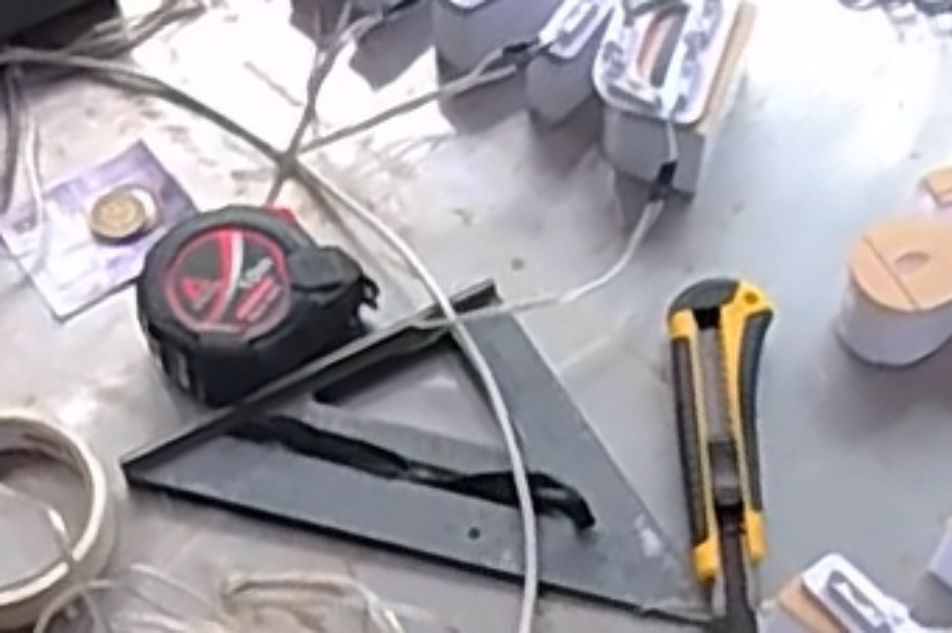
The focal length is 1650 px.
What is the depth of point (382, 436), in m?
0.672
